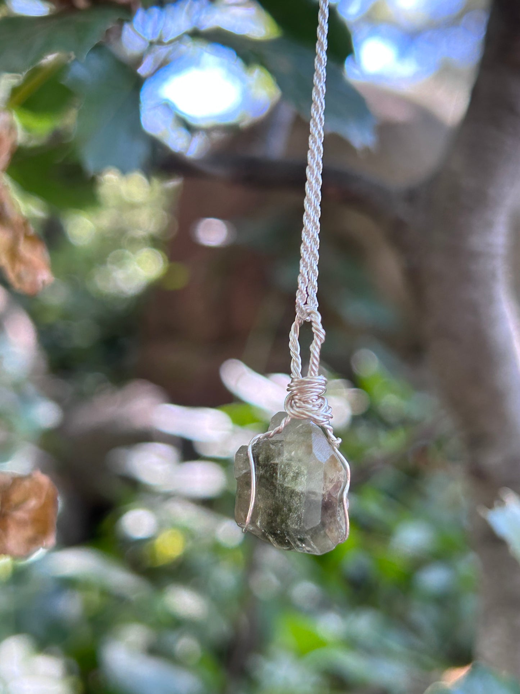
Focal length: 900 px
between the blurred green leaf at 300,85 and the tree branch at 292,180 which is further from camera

tree branch

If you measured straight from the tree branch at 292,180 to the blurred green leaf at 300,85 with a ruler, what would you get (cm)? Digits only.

9.3

